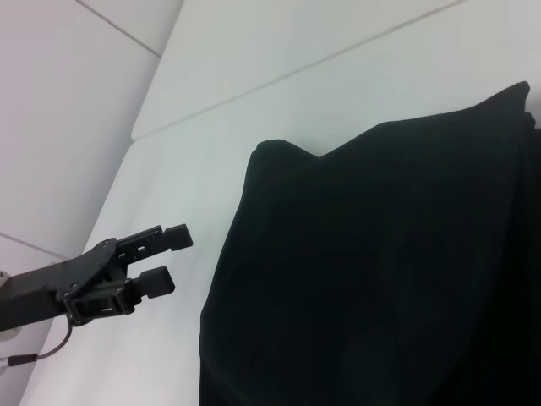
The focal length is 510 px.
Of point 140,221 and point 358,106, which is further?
point 140,221

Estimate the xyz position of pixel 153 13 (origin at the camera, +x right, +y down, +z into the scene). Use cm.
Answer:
(-21.6, -33.8, 91.3)

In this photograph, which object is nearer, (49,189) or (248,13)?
(248,13)

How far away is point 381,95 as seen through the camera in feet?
1.340

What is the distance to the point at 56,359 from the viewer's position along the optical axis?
26.95 inches

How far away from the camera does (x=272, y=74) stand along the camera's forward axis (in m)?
0.565

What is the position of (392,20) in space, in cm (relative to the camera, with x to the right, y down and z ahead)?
(10.0, -15.7, 43.9)

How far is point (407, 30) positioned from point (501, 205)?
0.687 feet

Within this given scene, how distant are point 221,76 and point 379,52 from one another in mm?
285

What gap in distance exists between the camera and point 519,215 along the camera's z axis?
0.261 m

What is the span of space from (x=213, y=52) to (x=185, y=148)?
16.2 cm

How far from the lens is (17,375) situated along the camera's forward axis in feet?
2.542

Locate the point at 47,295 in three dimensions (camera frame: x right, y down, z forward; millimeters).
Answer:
(-176, 70, 401)

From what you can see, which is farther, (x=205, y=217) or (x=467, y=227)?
(x=205, y=217)

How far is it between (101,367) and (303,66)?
392mm

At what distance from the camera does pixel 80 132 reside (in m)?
0.838

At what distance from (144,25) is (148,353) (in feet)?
2.016

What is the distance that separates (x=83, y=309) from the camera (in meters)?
0.382

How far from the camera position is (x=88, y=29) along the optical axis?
0.843 m

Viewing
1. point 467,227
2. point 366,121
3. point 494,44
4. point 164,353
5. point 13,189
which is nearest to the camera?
point 467,227

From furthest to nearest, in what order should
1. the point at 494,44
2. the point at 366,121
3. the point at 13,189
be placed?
the point at 13,189, the point at 366,121, the point at 494,44

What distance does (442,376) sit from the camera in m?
0.250
